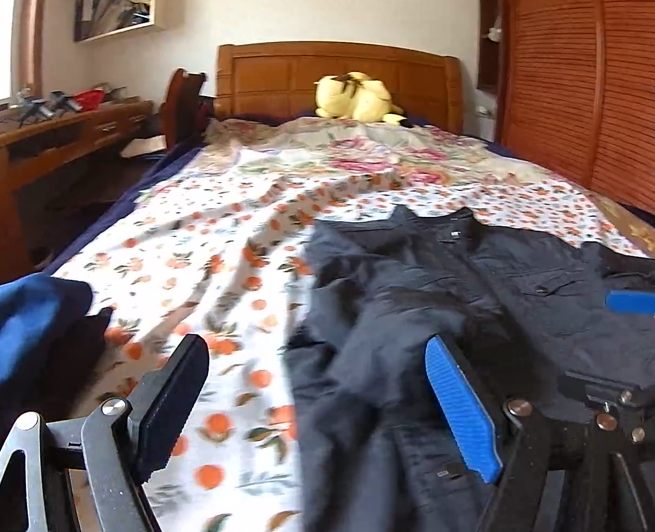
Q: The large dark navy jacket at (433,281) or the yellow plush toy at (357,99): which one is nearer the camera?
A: the large dark navy jacket
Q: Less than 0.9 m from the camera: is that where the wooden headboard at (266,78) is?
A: no
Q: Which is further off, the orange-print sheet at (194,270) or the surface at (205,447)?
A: the orange-print sheet at (194,270)
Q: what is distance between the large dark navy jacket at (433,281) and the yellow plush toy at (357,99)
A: about 1.307 m
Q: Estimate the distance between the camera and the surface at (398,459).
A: about 0.186 m
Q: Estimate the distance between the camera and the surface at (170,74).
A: about 1.502 m
